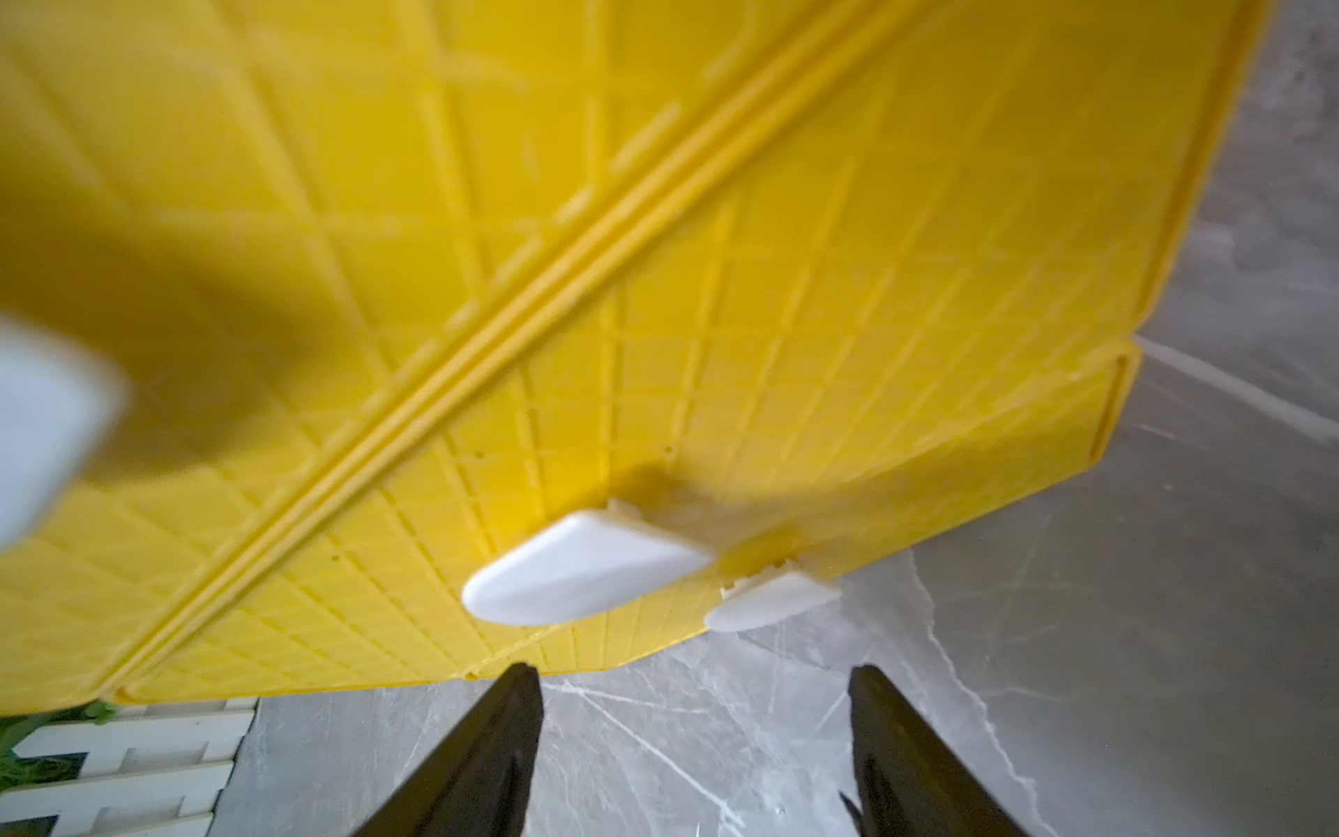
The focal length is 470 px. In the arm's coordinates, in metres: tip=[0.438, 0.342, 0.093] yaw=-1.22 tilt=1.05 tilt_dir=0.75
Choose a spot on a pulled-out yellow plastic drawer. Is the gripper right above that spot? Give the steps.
Pulled-out yellow plastic drawer: at (481, 268)
Where the gripper would land: (820, 684)
Gap right in the image ≈ 0.026 m (measured in the arm's xy plane; from this camera angle, the point appears left of the landing spot)
Gap up in the image ≈ 0.033 m
Image right, in the arm's axes = (cos(yaw), sin(yaw)) = (cos(-1.22), sin(-1.22)) = (0.344, -0.939)
Image up, in the arm's axes = (-sin(yaw), cos(yaw)) = (0.939, 0.344)
Move = gap right × image right + gap up × image up = 0.026 × (0.344, -0.939) + 0.033 × (0.939, 0.344) = (0.040, -0.013) m
Target = tip + move = (0.438, 0.342) + (0.040, -0.013) = (0.478, 0.329) m
Length of the move = √(0.040² + (-0.013)²) = 0.042 m
Lined up (within 0.02 m)? 0.042 ≥ 0.02, so no
